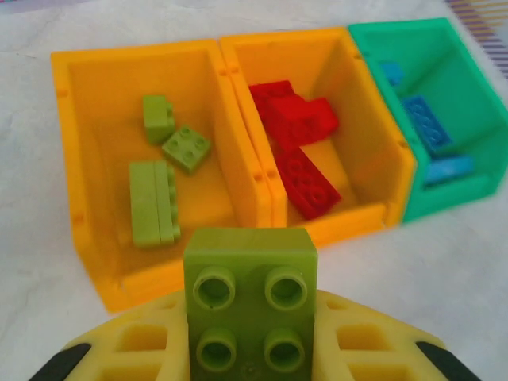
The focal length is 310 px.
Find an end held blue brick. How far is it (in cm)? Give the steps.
Location: (429, 122)
Edge pixels: (408, 98), (441, 146)
Size in the image = √((441 − 408)² + (146 − 98)²) = 58 px
Actual size ≈ 6.2 cm
Distance = focal length × actual size ÷ size in the image = 310 × 6.2 ÷ 58 = 33.1 cm
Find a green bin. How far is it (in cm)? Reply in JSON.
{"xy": [448, 199], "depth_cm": 28.1}
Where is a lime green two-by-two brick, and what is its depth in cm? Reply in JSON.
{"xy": [250, 274], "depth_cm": 7.1}
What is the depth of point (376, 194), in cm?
27.5
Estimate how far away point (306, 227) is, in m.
0.238
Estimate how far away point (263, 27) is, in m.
0.366
